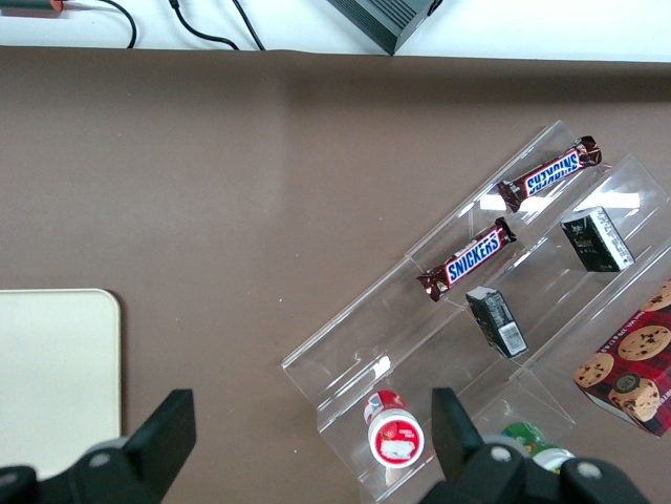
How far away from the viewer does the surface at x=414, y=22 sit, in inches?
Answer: 21.2 inches
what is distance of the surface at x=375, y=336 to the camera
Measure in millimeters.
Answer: 584 millimeters
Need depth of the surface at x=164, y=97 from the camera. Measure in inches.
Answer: 23.2 inches
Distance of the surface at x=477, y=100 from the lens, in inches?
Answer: 23.9 inches
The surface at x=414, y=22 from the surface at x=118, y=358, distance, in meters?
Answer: 0.599 meters
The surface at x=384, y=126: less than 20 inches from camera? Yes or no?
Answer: no
